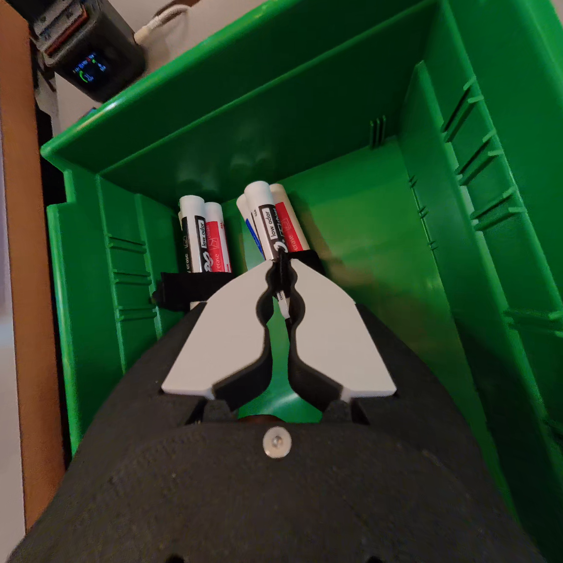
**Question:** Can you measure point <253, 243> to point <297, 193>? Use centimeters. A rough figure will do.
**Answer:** 5

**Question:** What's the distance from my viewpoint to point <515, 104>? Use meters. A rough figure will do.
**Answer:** 0.08

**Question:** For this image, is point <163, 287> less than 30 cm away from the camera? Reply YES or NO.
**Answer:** YES

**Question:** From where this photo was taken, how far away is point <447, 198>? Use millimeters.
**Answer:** 127

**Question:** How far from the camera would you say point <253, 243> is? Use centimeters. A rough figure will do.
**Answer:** 20

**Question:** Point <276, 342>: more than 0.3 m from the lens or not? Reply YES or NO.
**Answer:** NO

